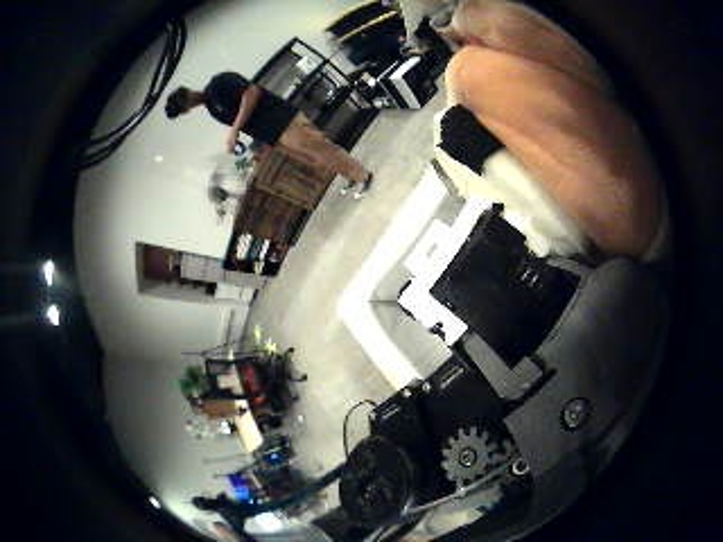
- What's the distance between the spot at pixel x=283, y=222 and the spot at pixel x=346, y=267, in m? Return JSON.
- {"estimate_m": 1.09}
- Depth estimate for the spot at pixel x=355, y=211, please. (Unit: m) Return JSON.
- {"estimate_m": 1.61}
- Can you tell how far the spot at pixel x=238, y=283 is from the camera, in m? Return JSON.
- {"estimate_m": 2.33}
- Give the depth of the spot at pixel x=367, y=127 relative to the camera. (Unit: m) Return JSON.
- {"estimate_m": 1.77}
- Q: distance between the spot at pixel x=355, y=211 and the spot at pixel x=353, y=215, in m? Return JSON.
- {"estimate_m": 0.05}
- As seen in the photo, which lies farther from the camera: the spot at pixel x=315, y=231 or the spot at pixel x=346, y=267? Return JSON.
- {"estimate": "spot at pixel x=315, y=231"}
